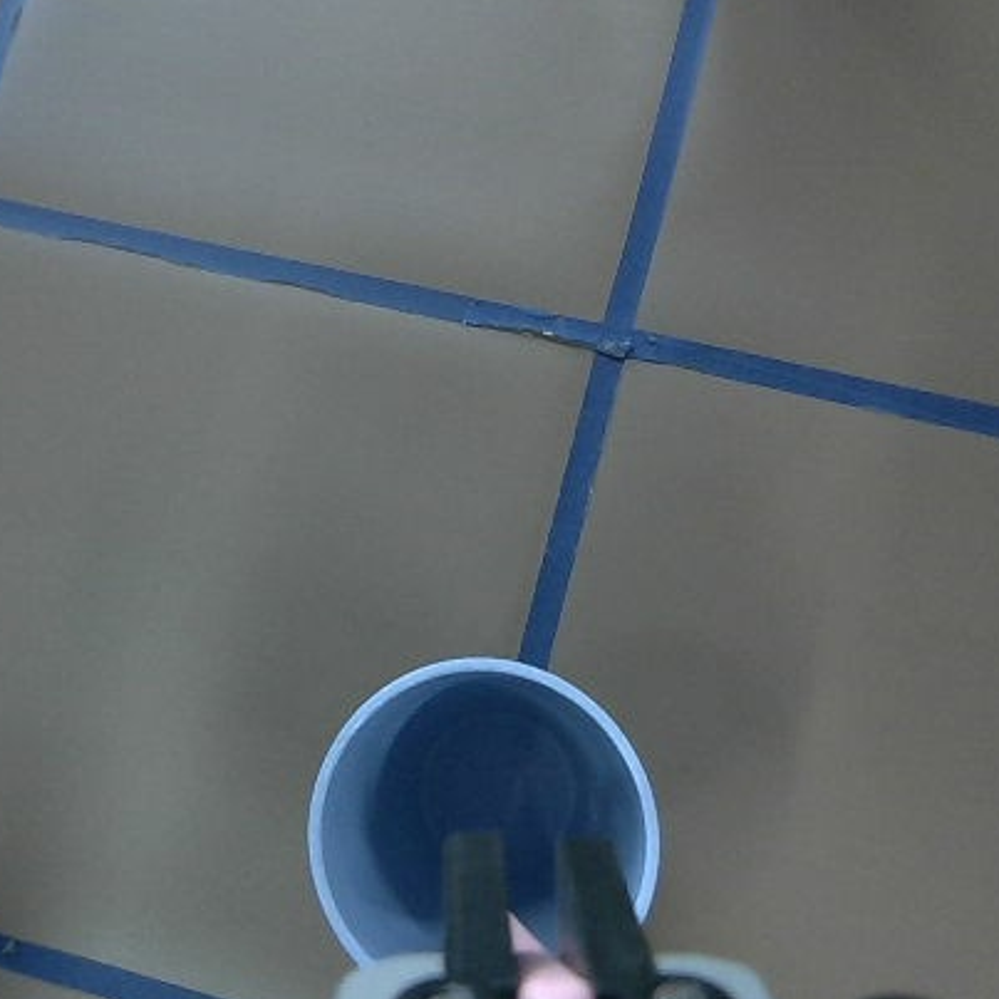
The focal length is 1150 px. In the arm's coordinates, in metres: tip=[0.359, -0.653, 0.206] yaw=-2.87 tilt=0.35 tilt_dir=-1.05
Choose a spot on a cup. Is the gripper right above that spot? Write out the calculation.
Cup: pixel (469, 742)
Where the gripper would land: (547, 828)
Offset right in the image ≈ -0.024 m
Offset up in the image ≈ 0.026 m
Image right, in the arm's axes = (cos(yaw), sin(yaw)) = (cos(-2.87), sin(-2.87)) = (-0.963, -0.268)
Image up, in the arm's axes = (-sin(yaw), cos(yaw)) = (0.268, -0.963)
Move = offset right × image right + offset up × image up = -0.024 × (-0.963, -0.268) + 0.026 × (0.268, -0.963) = (0.030, -0.019) m
New position = tip + move = (0.359, -0.653) + (0.030, -0.019) = (0.389, -0.672) m
Length of the move = √(0.030² + (-0.019)²) = 0.036 m
Lined up (within 0.02 m)? 0.036 ≥ 0.02, so no
